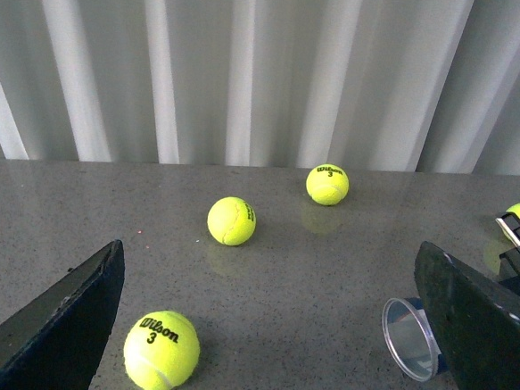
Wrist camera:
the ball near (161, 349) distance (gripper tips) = 24.9cm
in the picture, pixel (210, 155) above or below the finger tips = above
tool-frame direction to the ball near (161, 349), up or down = down
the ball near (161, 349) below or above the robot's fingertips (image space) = below
